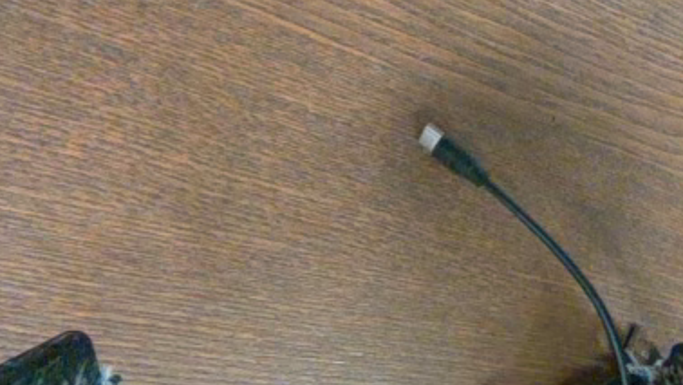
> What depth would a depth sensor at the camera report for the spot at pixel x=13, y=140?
17.7 cm.
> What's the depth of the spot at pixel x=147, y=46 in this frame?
18.6 cm.
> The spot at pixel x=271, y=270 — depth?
19.9 cm.
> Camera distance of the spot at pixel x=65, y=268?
18.2 cm.
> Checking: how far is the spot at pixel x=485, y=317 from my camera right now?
22.3 cm.
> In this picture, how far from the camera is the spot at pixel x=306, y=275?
20.3 cm.
